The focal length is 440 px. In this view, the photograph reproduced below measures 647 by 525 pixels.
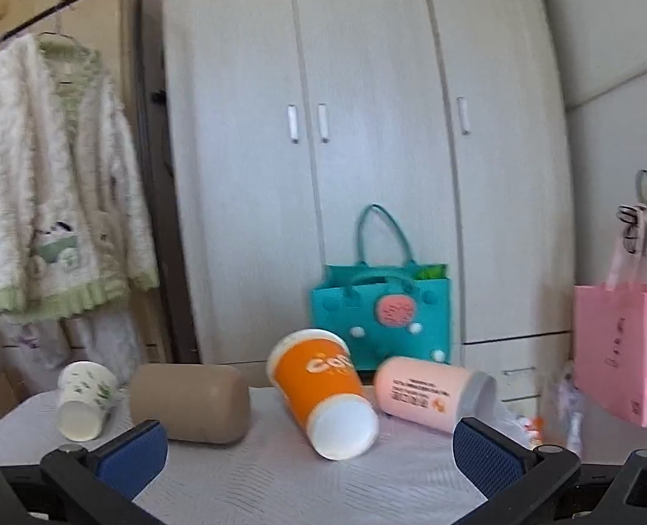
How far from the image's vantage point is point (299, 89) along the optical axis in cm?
106.8

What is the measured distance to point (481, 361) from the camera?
3.778 feet

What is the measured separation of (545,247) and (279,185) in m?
0.726

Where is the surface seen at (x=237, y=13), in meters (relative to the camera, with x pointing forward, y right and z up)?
(1.036, -0.217, 0.671)

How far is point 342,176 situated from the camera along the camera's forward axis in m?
1.093

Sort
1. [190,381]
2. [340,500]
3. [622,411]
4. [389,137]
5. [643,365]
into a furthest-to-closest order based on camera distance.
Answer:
[389,137]
[622,411]
[643,365]
[190,381]
[340,500]

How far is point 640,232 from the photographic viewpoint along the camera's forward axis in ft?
2.434

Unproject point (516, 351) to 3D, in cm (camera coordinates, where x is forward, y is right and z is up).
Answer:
(115.1, 54.4, -23.6)

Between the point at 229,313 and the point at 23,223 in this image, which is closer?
the point at 23,223

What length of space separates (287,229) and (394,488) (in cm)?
85.3

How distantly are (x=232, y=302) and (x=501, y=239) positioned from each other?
72.4cm

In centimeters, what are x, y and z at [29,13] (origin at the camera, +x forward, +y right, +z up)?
(115.8, -102.9, 95.1)

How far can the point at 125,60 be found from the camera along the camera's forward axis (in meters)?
1.130

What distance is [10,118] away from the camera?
0.678m

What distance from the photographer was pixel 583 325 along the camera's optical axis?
0.914 m

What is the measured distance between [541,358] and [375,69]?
908mm

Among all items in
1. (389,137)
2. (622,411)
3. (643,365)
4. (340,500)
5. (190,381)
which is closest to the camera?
(340,500)

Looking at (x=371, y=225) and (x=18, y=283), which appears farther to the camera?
(x=371, y=225)

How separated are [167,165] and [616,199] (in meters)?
1.311

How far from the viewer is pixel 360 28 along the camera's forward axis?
1045 millimetres

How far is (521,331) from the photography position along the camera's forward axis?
114.2 centimetres

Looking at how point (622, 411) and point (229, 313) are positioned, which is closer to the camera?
point (622, 411)

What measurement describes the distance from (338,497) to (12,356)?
1.549 meters
